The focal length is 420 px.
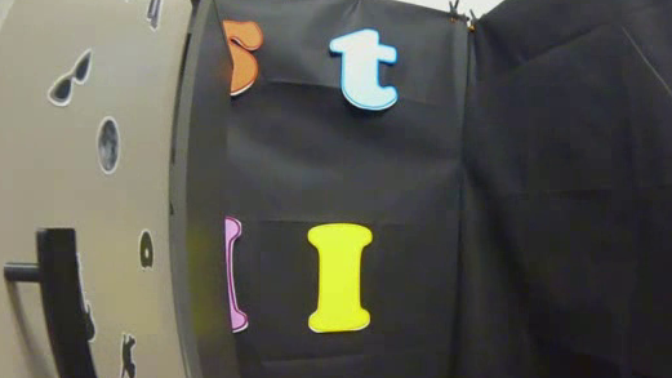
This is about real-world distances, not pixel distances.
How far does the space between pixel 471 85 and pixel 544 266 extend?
0.64 meters

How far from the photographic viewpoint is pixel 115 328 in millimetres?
260

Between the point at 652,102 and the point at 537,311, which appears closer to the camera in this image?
the point at 652,102

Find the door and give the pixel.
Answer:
[62,181]

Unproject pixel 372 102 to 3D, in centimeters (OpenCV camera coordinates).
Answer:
(8.9, -25.7, 106.0)

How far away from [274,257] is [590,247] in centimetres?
69.5

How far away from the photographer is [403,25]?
3.696ft

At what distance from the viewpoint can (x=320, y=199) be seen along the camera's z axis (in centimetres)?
101.9

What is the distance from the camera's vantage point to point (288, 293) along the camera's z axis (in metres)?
0.97

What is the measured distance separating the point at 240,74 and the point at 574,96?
75.6 cm

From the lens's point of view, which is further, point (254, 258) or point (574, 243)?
point (254, 258)

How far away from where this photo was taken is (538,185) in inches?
32.50

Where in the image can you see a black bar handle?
(71, 351)

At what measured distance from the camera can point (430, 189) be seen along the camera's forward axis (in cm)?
109.9

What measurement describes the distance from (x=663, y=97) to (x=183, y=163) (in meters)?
0.71

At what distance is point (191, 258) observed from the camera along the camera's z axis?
0.48 metres

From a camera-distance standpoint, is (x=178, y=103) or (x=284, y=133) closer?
(x=178, y=103)

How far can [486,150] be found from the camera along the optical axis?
103.1 cm

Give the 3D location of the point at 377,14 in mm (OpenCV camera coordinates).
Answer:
(99, -580, 1111)
